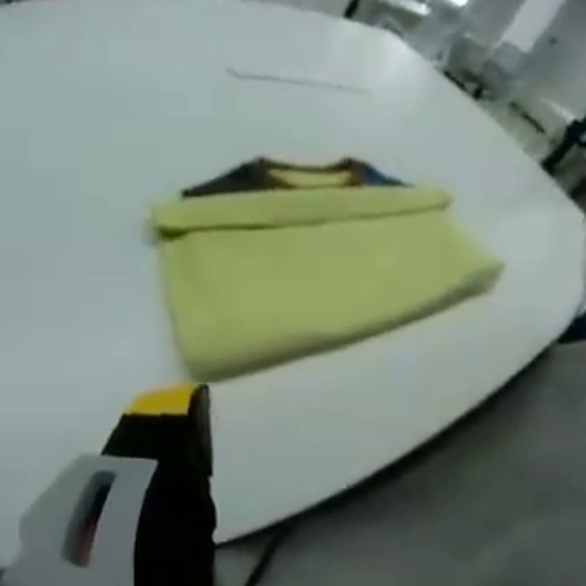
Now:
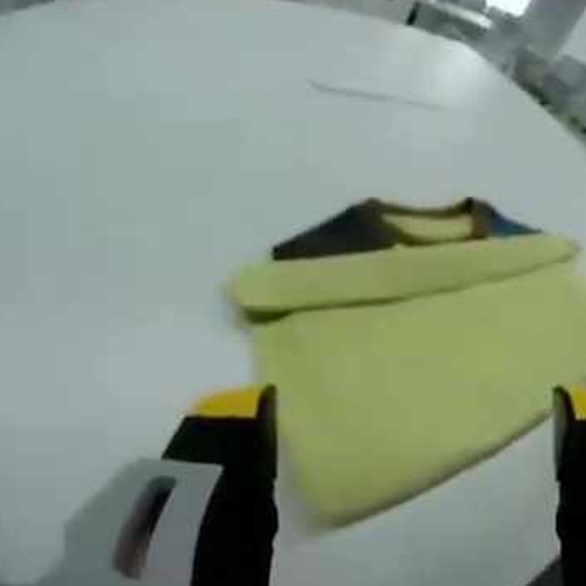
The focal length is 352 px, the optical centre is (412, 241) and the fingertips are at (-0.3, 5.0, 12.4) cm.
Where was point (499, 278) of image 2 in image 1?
[371, 217]
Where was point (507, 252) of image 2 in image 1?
[378, 197]
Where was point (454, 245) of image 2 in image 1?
[328, 190]
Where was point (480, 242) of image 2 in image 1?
[353, 189]
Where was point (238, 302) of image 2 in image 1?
[153, 224]
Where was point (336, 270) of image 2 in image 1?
[227, 204]
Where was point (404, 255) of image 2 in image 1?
[282, 195]
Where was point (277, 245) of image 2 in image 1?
[186, 189]
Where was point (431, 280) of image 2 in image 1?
[304, 214]
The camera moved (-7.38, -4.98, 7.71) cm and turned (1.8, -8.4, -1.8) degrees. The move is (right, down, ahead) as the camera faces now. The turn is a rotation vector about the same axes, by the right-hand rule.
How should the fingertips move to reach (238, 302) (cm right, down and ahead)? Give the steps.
Match in image 1: (153, 224)
Lens distortion: too large to triangulate
Estimated depth: about 20.3 cm
Right of the camera: about -11.2 cm
Down from the camera: about 3.9 cm
From the fingertips = (right, down, depth) - fingertips = (-11.2, 3.9, 20.3) - (-0.3, 5.0, 12.4) = (-10.9, -1.1, 7.9) cm
Between the fingers? no
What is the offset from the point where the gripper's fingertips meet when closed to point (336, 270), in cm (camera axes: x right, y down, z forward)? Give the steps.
Match in image 1: (227, 204)
Lens distortion: too large to triangulate
Estimated depth: about 24.2 cm
Right of the camera = (x - centre x) * depth / focal length = (336 - 412) * 24.2 / 352 = -5.2 cm
Down from the camera = (y - centre y) * depth / focal length = (270 - 241) * 24.2 / 352 = 2.0 cm
From the fingertips = (right, down, depth) - fingertips = (-5.2, 2.0, 24.2) - (-0.3, 5.0, 12.4) = (-4.9, -3.0, 11.8) cm
Between the fingers? no
